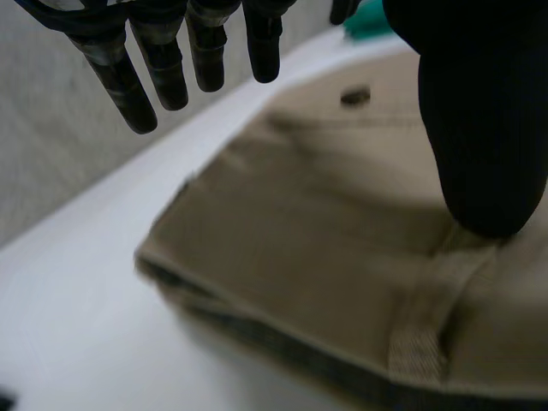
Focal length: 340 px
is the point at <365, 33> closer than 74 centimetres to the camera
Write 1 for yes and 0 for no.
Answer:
1
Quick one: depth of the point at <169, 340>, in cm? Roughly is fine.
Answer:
19 centimetres
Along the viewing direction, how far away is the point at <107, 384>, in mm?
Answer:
185 millimetres
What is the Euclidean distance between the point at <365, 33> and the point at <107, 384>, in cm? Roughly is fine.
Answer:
57 centimetres
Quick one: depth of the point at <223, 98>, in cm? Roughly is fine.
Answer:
69 centimetres
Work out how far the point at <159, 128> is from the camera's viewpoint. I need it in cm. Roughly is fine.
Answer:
63 centimetres
